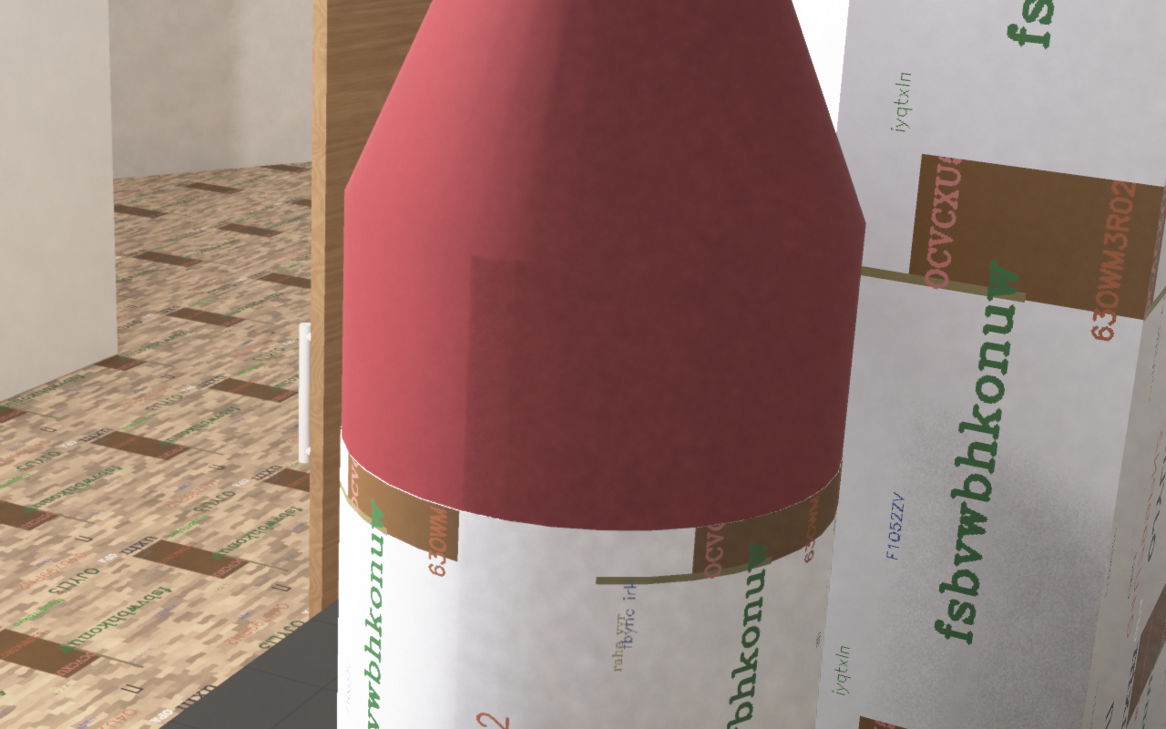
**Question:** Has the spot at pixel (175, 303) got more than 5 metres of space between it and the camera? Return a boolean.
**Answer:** False

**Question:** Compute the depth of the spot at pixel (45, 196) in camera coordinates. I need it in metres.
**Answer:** 2.5

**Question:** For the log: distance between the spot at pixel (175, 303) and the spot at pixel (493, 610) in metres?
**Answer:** 2.8

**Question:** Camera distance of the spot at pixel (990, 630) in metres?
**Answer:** 0.3

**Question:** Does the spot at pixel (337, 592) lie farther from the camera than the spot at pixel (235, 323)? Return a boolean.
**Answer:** False

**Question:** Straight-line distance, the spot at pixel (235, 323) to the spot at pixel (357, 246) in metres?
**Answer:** 2.7

